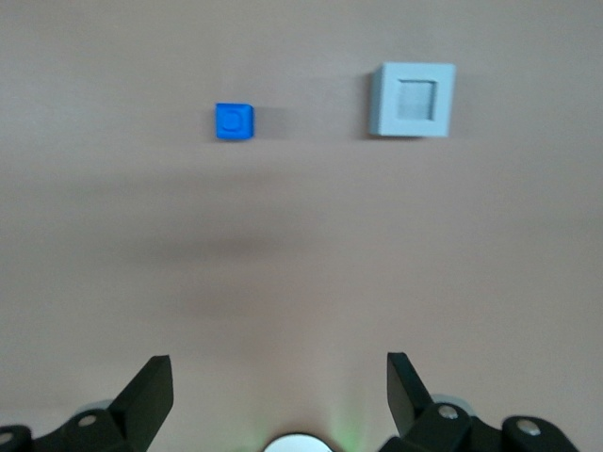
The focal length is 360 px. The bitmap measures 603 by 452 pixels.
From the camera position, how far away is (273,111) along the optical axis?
0.547 m

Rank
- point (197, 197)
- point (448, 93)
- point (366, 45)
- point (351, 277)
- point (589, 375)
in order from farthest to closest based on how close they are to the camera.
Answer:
1. point (589, 375)
2. point (351, 277)
3. point (197, 197)
4. point (366, 45)
5. point (448, 93)

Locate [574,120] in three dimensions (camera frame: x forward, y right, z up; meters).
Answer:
(0.558, 0.417, 0.166)

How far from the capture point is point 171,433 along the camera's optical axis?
27.07 inches

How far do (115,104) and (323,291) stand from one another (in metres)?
0.439

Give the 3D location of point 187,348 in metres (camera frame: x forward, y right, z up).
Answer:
(0.641, -0.209, -0.217)

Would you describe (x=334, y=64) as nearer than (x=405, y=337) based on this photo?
Yes

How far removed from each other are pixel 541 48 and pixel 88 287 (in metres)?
0.810

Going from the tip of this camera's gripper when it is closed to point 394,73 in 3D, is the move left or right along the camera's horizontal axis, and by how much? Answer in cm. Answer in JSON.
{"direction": "right", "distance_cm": 12.4}

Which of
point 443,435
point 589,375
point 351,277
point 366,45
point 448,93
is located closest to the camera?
point 443,435

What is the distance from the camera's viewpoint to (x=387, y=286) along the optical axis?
620 mm

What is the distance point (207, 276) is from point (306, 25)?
16.44 inches

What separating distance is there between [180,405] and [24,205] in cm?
43.6

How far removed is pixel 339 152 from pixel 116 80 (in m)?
0.348

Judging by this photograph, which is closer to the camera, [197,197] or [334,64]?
[334,64]

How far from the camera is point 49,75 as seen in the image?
0.528 meters

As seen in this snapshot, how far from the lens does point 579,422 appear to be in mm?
695

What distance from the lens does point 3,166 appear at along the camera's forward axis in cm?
55.8

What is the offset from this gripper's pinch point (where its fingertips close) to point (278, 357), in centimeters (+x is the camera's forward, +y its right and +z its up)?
(49.5, -3.9, -18.2)

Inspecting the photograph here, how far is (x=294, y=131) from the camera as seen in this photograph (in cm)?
55.5

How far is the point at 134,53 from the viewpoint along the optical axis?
52.3 cm

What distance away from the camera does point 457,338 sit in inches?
25.45

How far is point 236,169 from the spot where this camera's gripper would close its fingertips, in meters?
0.447

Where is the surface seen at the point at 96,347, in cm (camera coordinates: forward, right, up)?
(63.8, -37.1, -21.5)

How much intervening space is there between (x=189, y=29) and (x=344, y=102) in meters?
0.246

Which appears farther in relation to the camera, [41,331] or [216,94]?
[41,331]

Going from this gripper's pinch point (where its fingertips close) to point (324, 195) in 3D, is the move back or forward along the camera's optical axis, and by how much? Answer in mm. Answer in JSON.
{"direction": "forward", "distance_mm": 425}
